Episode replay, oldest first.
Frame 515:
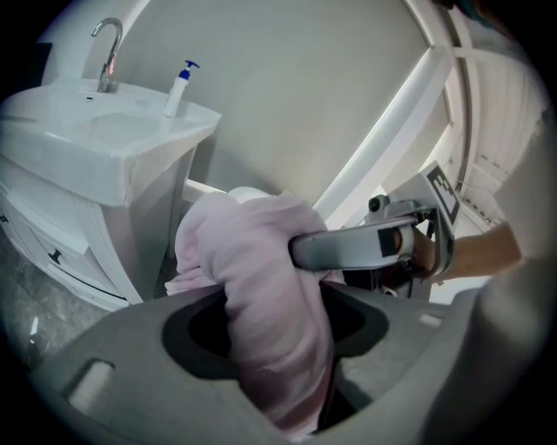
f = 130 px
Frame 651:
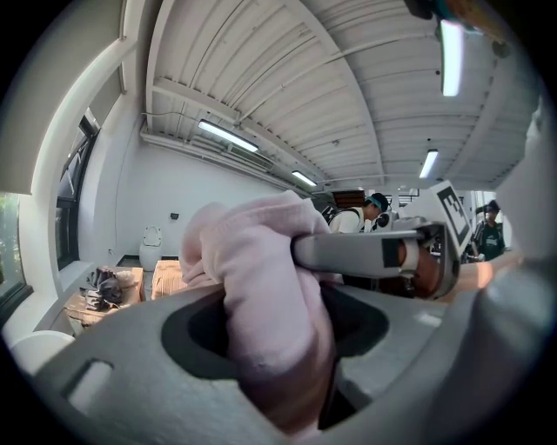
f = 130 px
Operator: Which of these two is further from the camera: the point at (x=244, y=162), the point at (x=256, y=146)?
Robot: the point at (x=244, y=162)
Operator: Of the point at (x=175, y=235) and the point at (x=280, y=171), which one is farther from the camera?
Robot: I'd go with the point at (x=280, y=171).
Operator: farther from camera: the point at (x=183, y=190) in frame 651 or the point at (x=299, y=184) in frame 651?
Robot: The point at (x=299, y=184) in frame 651 is further away.
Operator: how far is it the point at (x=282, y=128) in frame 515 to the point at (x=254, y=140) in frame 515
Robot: Roughly 158 mm.
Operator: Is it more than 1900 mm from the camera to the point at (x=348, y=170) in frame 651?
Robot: yes
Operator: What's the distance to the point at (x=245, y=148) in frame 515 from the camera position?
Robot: About 612 mm from the camera.
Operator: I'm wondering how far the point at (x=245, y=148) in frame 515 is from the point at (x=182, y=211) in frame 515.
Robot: About 445 mm, straight-line.
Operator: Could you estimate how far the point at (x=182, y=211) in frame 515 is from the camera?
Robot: Roughly 561 mm from the viewpoint.
